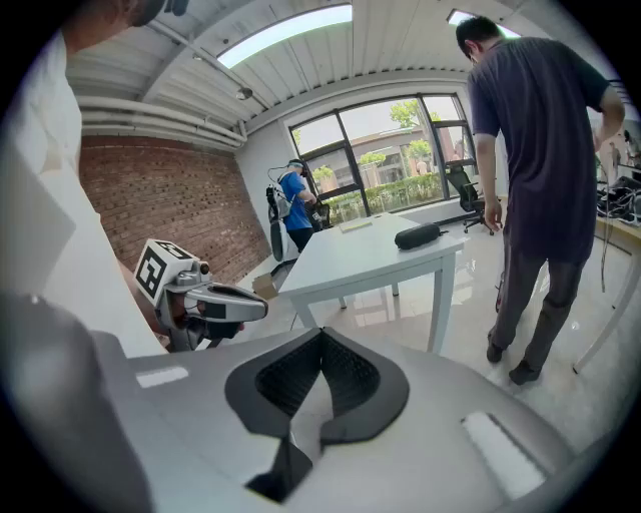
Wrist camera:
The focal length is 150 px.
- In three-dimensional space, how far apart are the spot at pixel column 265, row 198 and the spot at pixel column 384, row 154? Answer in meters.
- They're about 2.44 meters apart.
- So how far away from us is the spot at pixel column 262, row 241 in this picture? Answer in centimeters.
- Looks like 287 centimeters.
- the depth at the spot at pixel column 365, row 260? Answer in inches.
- Around 19 inches.
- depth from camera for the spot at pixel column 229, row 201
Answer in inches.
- I'd say 87 inches.
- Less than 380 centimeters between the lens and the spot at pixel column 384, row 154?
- Yes
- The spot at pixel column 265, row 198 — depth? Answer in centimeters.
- Estimated at 276 centimeters.
